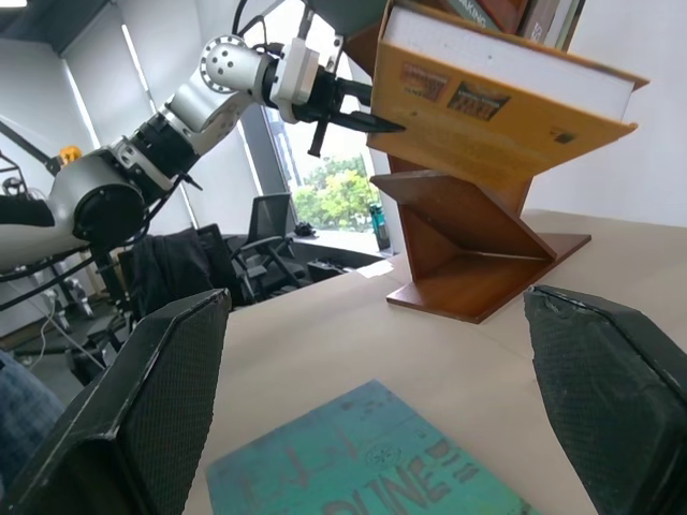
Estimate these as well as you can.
Out of point 111,204 and point 559,129, closest to the camera is point 559,129.
Between point 243,464 and point 538,348, the one more in the foreground is point 538,348.
By my estimate, point 587,424 is 7 centimetres from the camera.
The distance separating point 538,348 and point 111,204 is roughly 40 centimetres.
A straight line from point 559,129 to point 341,436 would be 29 centimetres long.
Straight-line distance, point 212,396 to point 587,424: 7 centimetres.
